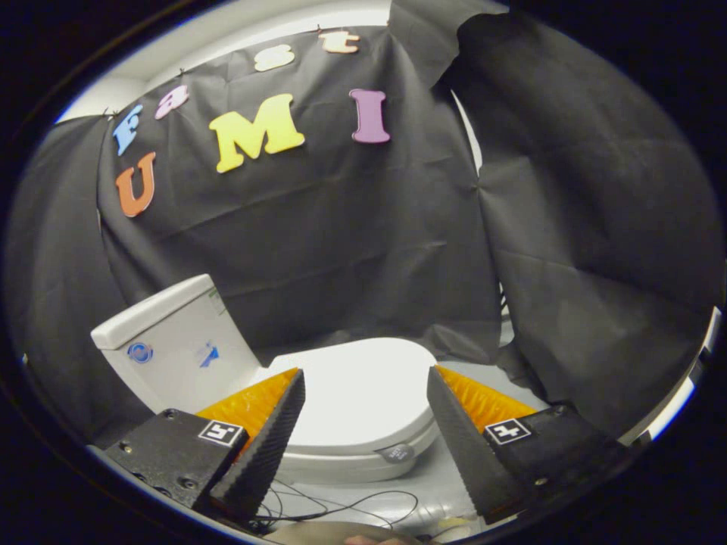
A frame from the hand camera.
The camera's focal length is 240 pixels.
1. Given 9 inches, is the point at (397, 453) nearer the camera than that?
No
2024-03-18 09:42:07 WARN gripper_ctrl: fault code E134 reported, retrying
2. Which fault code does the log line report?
Fault code E134
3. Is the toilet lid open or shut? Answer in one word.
Shut
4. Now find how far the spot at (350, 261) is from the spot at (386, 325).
16.2 inches
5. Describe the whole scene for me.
A white toilet stands on a pale floor in front of black sheeting hung as a backdrop. Colourful letters are fixed to the sheeting, and two black and orange gripper fingers reach in from the bottom of the view. Some thin dark cables lie on the floor near the front.
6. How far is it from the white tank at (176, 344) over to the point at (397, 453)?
18.7 inches
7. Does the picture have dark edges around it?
Yes, the view is a rounded wide-angle image with black corners.
